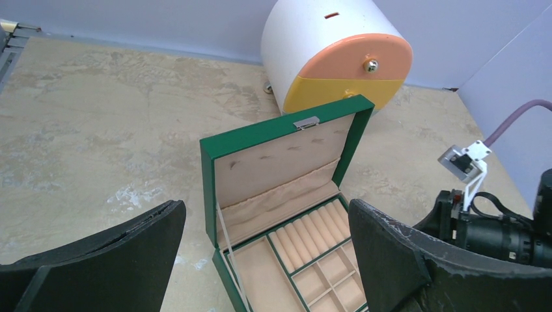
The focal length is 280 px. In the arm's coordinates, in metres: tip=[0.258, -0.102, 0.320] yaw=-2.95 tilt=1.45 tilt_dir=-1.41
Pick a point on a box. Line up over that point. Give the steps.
Box: at (275, 162)
Going straight down, the gripper lands at: (213, 297)
Gap right in the image ≈ 0.043 m
Gap up in the image ≈ 0.131 m
Image right, in the arm's axes = (cos(yaw), sin(yaw)) = (cos(-2.95), sin(-2.95)) = (-0.982, -0.190)
Image up, in the arm's axes = (-sin(yaw), cos(yaw)) = (0.190, -0.982)
Move = gap right · image right + gap up · image up = 0.043 · (-0.982, -0.190) + 0.131 · (0.190, -0.982) = (-0.017, -0.137) m
Target = tip + move = (0.258, -0.102) + (-0.017, -0.137) = (0.241, -0.239) m
Length of the move = √((-0.017)² + (-0.137)²) = 0.138 m
Lined up to begin with (within 0.02 m)? 0.138 ≥ 0.02, so no
